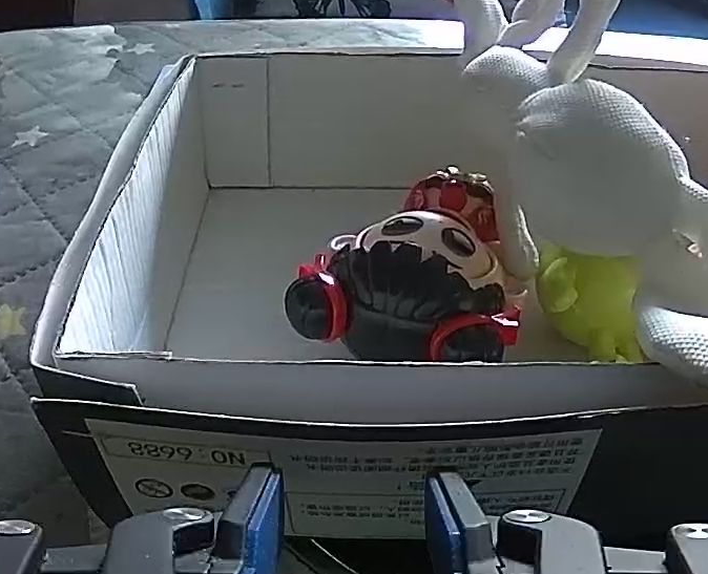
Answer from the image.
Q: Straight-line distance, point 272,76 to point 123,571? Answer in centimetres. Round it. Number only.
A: 27
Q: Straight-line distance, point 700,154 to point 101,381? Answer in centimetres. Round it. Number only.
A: 29
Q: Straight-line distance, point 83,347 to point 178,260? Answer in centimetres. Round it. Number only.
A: 11
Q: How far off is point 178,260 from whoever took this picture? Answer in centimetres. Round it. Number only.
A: 30
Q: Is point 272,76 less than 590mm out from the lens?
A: yes
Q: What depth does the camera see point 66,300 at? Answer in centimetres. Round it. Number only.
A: 20
